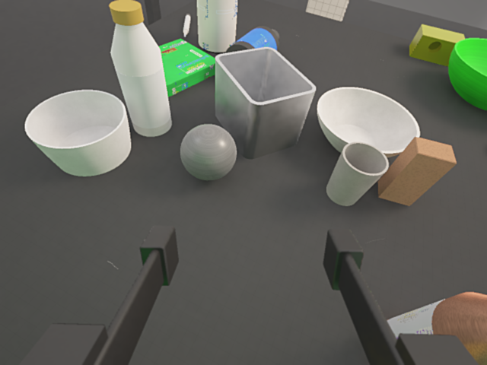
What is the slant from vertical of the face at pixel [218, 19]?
0 degrees.
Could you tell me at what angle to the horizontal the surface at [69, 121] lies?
82 degrees.
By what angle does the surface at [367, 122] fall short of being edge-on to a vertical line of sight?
43 degrees.
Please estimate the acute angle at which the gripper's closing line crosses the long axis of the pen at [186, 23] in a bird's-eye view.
85 degrees.
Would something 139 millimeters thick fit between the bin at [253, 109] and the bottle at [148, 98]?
No.
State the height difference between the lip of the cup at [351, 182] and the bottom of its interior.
57 millimeters.
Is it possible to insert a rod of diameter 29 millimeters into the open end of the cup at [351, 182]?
Yes.
